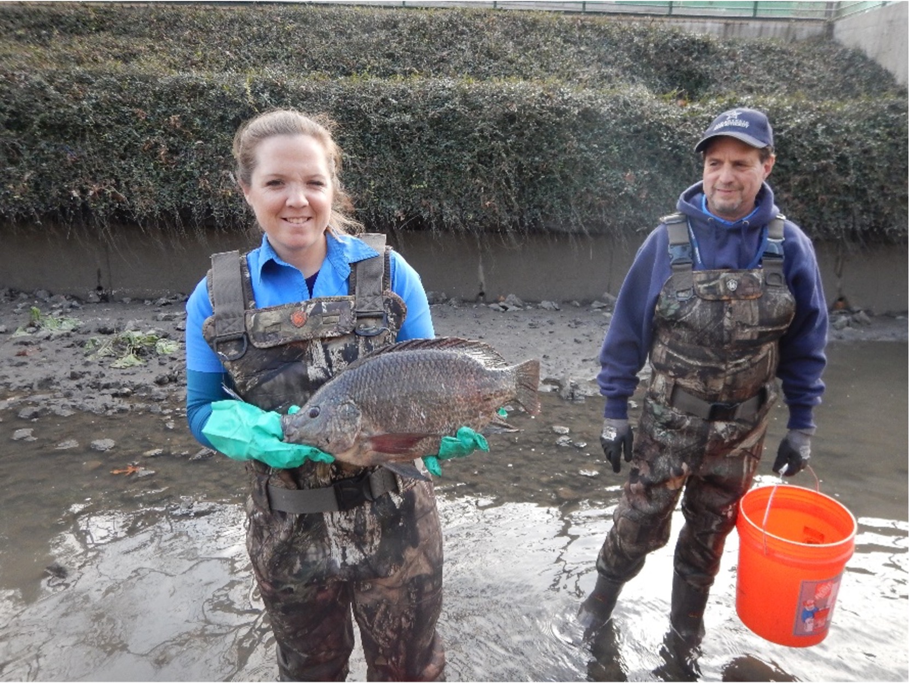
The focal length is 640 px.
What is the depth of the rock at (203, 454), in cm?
507.2
